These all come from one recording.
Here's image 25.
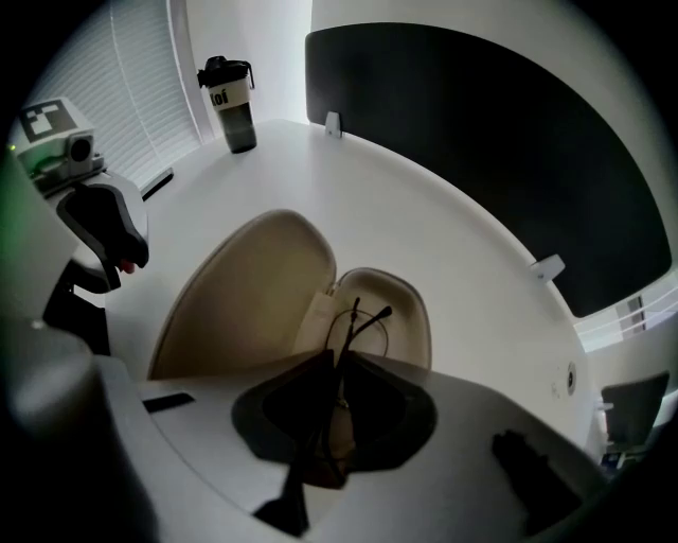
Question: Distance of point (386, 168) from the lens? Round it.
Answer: 26 centimetres

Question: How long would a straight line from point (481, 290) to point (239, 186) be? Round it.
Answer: 38 centimetres

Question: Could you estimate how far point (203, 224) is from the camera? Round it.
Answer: 18 centimetres

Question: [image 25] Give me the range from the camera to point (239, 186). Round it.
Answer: 22 centimetres

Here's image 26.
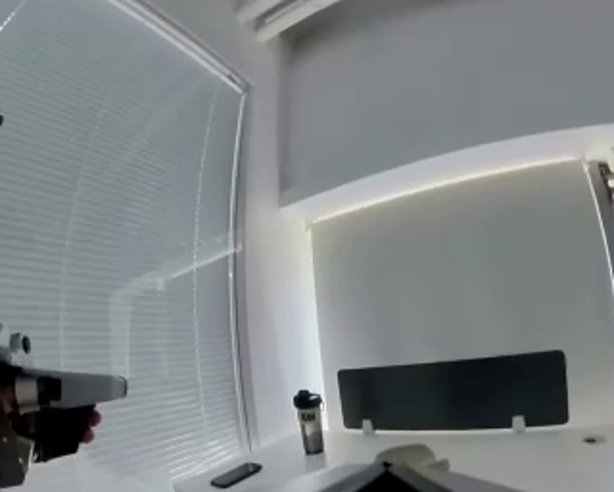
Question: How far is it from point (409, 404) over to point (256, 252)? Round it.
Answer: 83 centimetres

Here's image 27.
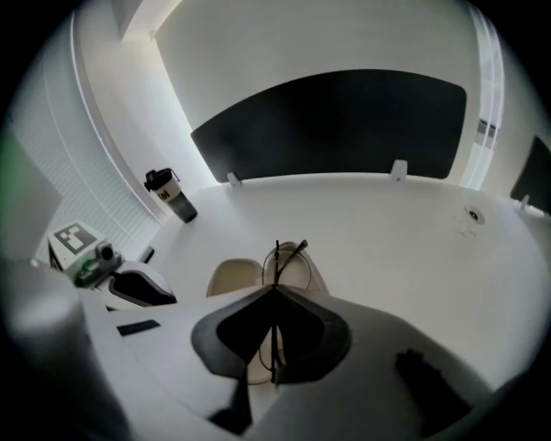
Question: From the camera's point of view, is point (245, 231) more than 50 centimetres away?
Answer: No

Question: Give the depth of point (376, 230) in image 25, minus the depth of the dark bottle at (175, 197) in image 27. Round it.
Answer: -17 centimetres

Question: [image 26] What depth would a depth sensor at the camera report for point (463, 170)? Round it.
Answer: 107 centimetres

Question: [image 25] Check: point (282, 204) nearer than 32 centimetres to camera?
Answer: Yes

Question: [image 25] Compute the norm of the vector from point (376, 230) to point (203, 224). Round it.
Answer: 24 centimetres

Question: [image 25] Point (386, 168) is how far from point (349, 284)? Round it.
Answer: 25 centimetres

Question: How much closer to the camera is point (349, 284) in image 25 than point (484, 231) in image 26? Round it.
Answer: 84 centimetres

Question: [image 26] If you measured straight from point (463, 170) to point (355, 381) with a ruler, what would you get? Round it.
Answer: 93 centimetres

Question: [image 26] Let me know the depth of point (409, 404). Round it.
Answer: 80 centimetres

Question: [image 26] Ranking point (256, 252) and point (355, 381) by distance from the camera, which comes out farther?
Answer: Point (256, 252)

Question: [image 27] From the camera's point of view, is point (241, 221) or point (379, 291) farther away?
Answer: Point (241, 221)

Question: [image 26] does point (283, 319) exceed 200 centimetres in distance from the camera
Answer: No

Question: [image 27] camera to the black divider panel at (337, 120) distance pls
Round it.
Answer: 23 centimetres

